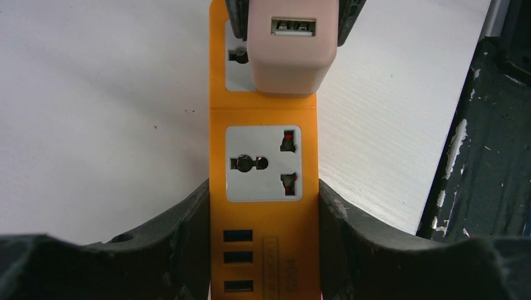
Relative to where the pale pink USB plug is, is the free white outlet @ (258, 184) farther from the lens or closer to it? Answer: Farther
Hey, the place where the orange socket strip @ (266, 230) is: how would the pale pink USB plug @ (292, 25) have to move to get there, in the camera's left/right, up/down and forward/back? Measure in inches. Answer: 0.3 inches to the left, 2.8 inches down and 1.4 inches forward
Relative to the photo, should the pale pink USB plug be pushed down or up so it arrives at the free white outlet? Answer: Down
